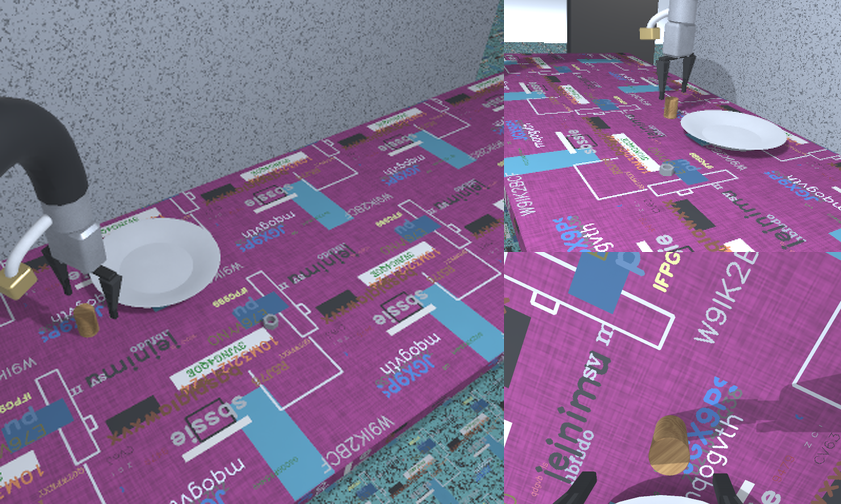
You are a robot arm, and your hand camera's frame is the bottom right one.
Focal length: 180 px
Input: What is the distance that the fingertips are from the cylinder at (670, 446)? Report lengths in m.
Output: 0.020 m
